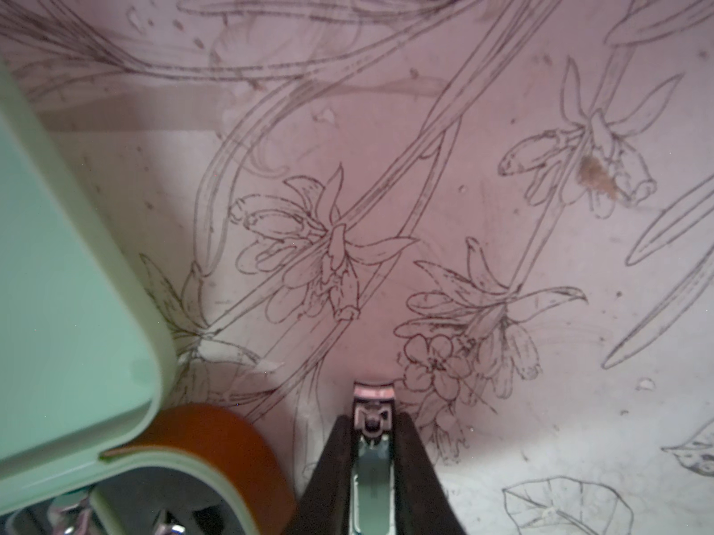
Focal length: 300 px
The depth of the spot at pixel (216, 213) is 9 centimetres.
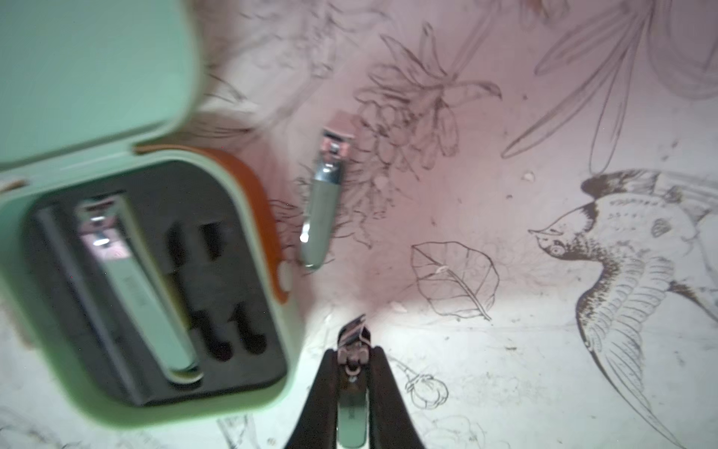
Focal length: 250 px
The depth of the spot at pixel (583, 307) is 12 centimetres.
